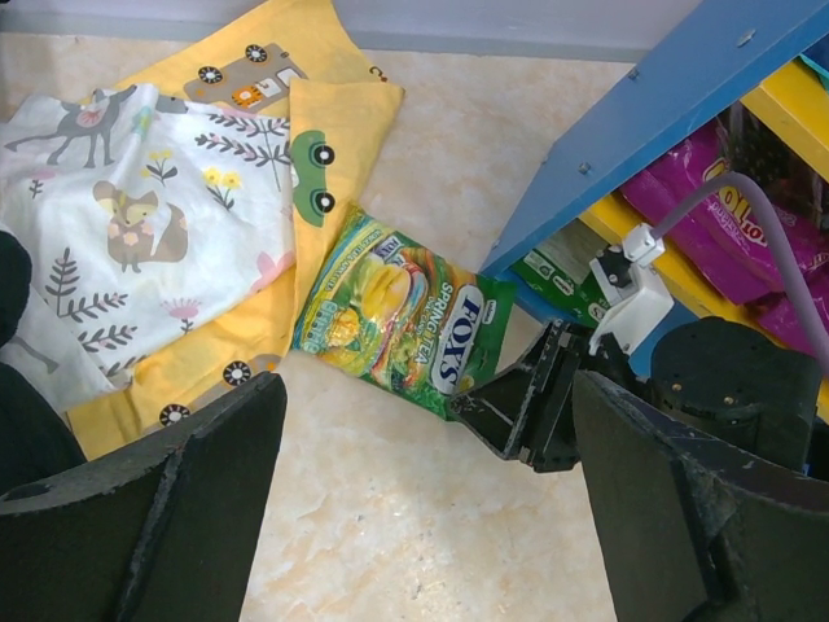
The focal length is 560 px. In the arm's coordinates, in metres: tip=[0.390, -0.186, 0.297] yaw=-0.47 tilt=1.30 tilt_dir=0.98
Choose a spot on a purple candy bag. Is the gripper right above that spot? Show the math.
Purple candy bag: at (736, 284)
Where the gripper would land: (271, 485)
Error right in the image ≈ 0.280 m
Error up in the image ≈ 0.130 m
Image right, in the arm's axes = (cos(yaw), sin(yaw)) = (cos(-0.47), sin(-0.47)) = (0.892, -0.453)
Image up, in the arm's axes = (-sin(yaw), cos(yaw)) = (0.453, 0.892)
Move = error right * image right + error up * image up = 0.280 * (0.892, -0.453) + 0.130 * (0.453, 0.892) = (0.309, -0.011) m
New position = tip + move = (0.390, -0.186) + (0.309, -0.011) = (0.699, -0.197) m
Length of the move = sqrt(0.309^2 + (-0.011)^2) = 0.309 m
Lined up (within 0.02 m)? 0.309 >= 0.02, so no
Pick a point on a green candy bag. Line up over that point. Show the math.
Green candy bag: at (404, 318)
Where the gripper would land: (271, 485)
Error right in the image ≈ 0.083 m
Error up in the image ≈ 0.125 m
Image right, in the arm's axes = (cos(yaw), sin(yaw)) = (cos(-0.47), sin(-0.47)) = (0.892, -0.453)
Image up, in the arm's axes = (-sin(yaw), cos(yaw)) = (0.453, 0.892)
Move = error right * image right + error up * image up = 0.083 * (0.892, -0.453) + 0.125 * (0.453, 0.892) = (0.131, 0.074) m
New position = tip + move = (0.390, -0.186) + (0.131, 0.074) = (0.521, -0.112) m
Length of the move = sqrt(0.131^2 + 0.074^2) = 0.150 m
Lined up before the move (within 0.02 m)? 0.150 >= 0.02, so no
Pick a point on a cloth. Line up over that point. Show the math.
Cloth: at (141, 180)
Where the gripper would land: (271, 485)
Error right in the image ≈ -0.115 m
Error up in the image ≈ 0.196 m
Image right, in the arm's axes = (cos(yaw), sin(yaw)) = (cos(-0.47), sin(-0.47)) = (0.892, -0.453)
Image up, in the arm's axes = (-sin(yaw), cos(yaw)) = (0.453, 0.892)
Move = error right * image right + error up * image up = -0.115 * (0.892, -0.453) + 0.196 * (0.453, 0.892) = (-0.014, 0.227) m
New position = tip + move = (0.390, -0.186) + (-0.014, 0.227) = (0.376, 0.041) m
Length of the move = sqrt((-0.014)^2 + 0.227^2) = 0.227 m
Lined up before the move (within 0.02 m)? 0.227 >= 0.02, so no
